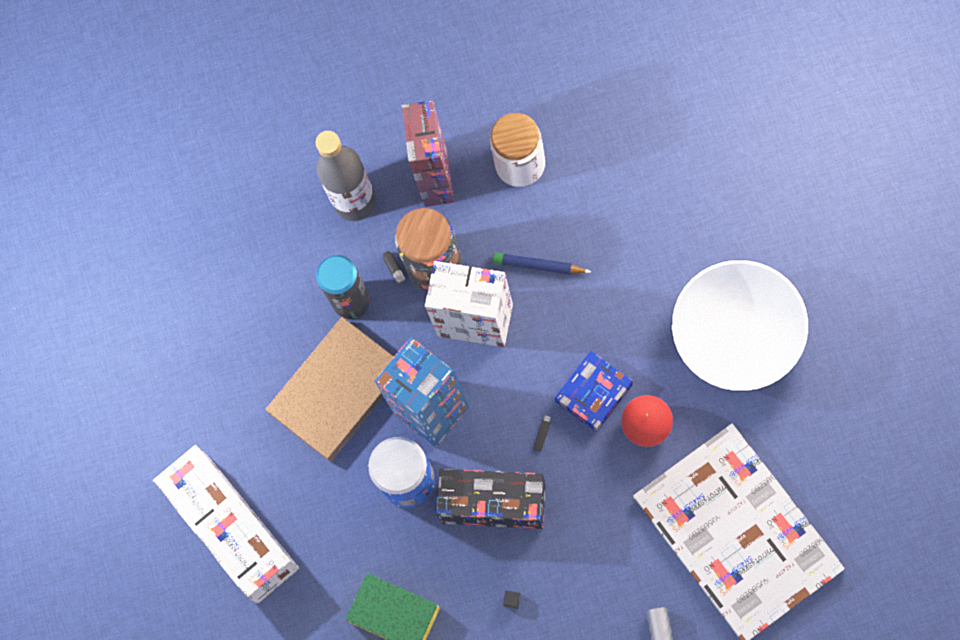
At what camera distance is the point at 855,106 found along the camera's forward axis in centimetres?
258.1

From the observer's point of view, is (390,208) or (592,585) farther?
(390,208)

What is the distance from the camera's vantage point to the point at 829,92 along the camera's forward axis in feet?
8.497

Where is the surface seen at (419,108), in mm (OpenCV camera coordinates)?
(-78, -274, 2438)

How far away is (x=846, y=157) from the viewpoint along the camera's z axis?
2.563m

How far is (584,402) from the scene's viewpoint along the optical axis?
2.479m

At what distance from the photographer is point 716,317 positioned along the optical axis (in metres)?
2.516

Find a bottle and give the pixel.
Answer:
(344, 178)

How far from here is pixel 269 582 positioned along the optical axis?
242.6 centimetres

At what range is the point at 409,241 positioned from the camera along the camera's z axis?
7.984 feet

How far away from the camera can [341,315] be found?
2548mm

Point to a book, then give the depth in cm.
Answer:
(738, 533), 242.8 cm

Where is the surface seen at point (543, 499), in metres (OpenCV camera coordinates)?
(0.083, 0.233, 2.448)

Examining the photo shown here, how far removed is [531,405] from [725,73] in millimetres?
539

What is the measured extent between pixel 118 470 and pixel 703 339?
2.638ft

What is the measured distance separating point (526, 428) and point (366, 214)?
0.373m

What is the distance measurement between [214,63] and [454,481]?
718mm
